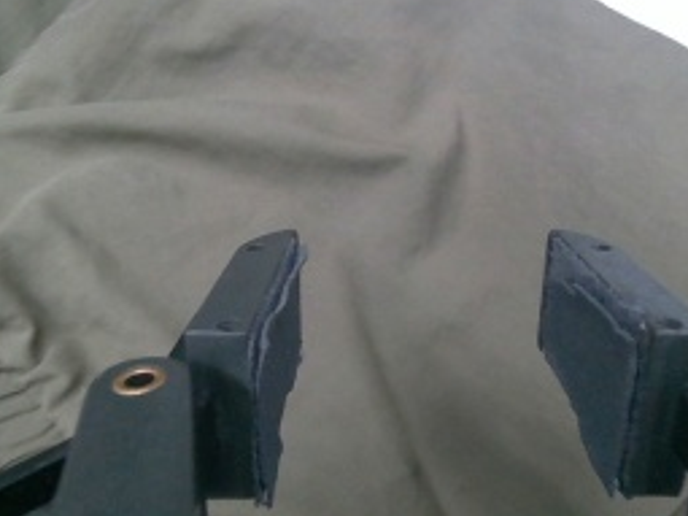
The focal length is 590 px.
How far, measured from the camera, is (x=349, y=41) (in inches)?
8.13

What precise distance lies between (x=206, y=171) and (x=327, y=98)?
0.159 ft

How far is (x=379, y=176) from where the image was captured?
18.9 centimetres

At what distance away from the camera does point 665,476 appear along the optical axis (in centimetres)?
7.2

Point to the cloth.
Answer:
(344,87)

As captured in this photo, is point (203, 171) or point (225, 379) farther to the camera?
point (203, 171)

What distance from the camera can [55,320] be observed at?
190mm

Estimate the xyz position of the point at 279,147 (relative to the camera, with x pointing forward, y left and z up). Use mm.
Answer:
(195, 21, 37)

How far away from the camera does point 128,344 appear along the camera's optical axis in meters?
0.18

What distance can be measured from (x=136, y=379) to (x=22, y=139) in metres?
0.18

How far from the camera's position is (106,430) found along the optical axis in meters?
0.06

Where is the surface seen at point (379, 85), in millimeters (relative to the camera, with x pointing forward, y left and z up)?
(203, -12, 60)

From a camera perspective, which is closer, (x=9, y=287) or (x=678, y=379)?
(x=678, y=379)

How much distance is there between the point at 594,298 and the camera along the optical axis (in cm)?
8.0

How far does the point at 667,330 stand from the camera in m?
0.07

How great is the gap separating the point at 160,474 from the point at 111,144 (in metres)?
0.17

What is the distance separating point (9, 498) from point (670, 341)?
74mm

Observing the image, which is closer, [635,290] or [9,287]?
[635,290]
